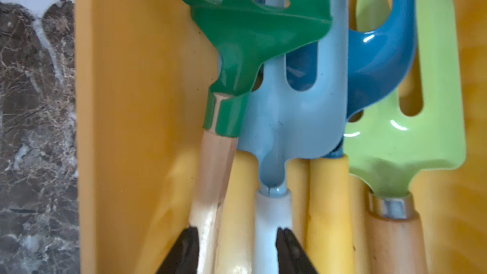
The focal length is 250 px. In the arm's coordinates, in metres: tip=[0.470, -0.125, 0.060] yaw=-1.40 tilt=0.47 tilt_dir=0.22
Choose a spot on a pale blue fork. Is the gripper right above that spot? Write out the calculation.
Pale blue fork: pixel (297, 111)
Going straight down, the gripper lands at: (240, 197)
Offset right in the image ≈ 0.026 m
Offset up in the image ≈ 0.045 m
Image right, in the arm's axes = (cos(yaw), sin(yaw)) = (cos(-1.40), sin(-1.40)) = (0.170, -0.985)
Image up, in the arm's axes = (-sin(yaw), cos(yaw)) = (0.985, 0.170)
Move = offset right × image right + offset up × image up = 0.026 × (0.170, -0.985) + 0.045 × (0.985, 0.170) = (0.049, -0.018) m
Target = tip + move = (0.470, -0.125) + (0.049, -0.018) = (0.519, -0.143) m
Length of the move = √(0.049² + (-0.018)²) = 0.052 m
Lined up (within 0.02 m)? 0.052 ≥ 0.02, so no
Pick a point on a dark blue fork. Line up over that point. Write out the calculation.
Dark blue fork: pixel (376, 66)
Going straight down, the gripper lands at: (240, 197)
Offset right in the image ≈ 0.062 m
Offset up in the image ≈ 0.064 m
Image right, in the arm's axes = (cos(yaw), sin(yaw)) = (cos(-1.40), sin(-1.40)) = (0.170, -0.985)
Image up, in the arm's axes = (-sin(yaw), cos(yaw)) = (0.985, 0.170)
Move = offset right × image right + offset up × image up = 0.062 × (0.170, -0.985) + 0.064 × (0.985, 0.170) = (0.074, -0.050) m
Target = tip + move = (0.470, -0.125) + (0.074, -0.050) = (0.544, -0.175) m
Length of the move = √(0.074² + (-0.050)²) = 0.089 m
Lined up before the move (within 0.02 m)? 0.089 ≥ 0.02, so no
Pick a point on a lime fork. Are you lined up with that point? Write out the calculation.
Lime fork: pixel (418, 134)
Going straight down, the gripper lands at: (240, 197)
Offset right in the image ≈ 0.086 m
Offset up in the image ≈ 0.035 m
Image right, in the arm's axes = (cos(yaw), sin(yaw)) = (cos(-1.40), sin(-1.40)) = (0.170, -0.985)
Image up, in the arm's axes = (-sin(yaw), cos(yaw)) = (0.985, 0.170)
Move = offset right × image right + offset up × image up = 0.086 × (0.170, -0.985) + 0.035 × (0.985, 0.170) = (0.049, -0.079) m
Target = tip + move = (0.470, -0.125) + (0.049, -0.079) = (0.519, -0.204) m
Length of the move = √(0.049² + (-0.079)²) = 0.093 m
Lined up (within 0.02 m)? 0.093 ≥ 0.02, so no
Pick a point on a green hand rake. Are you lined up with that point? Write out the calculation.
Green hand rake: pixel (250, 26)
Going straight down, the gripper lands at: (240, 197)
Offset right in the image ≈ 0.005 m
Offset up in the image ≈ 0.080 m
Image right, in the arm's axes = (cos(yaw), sin(yaw)) = (cos(-1.40), sin(-1.40)) = (0.170, -0.985)
Image up, in the arm's axes = (-sin(yaw), cos(yaw)) = (0.985, 0.170)
Move = offset right × image right + offset up × image up = 0.005 × (0.170, -0.985) + 0.080 × (0.985, 0.170) = (0.080, 0.009) m
Target = tip + move = (0.470, -0.125) + (0.080, 0.009) = (0.550, -0.116) m
Length of the move = √(0.080² + 0.009²) = 0.081 m
Lined up (within 0.02 m)? 0.081 ≥ 0.02, so no
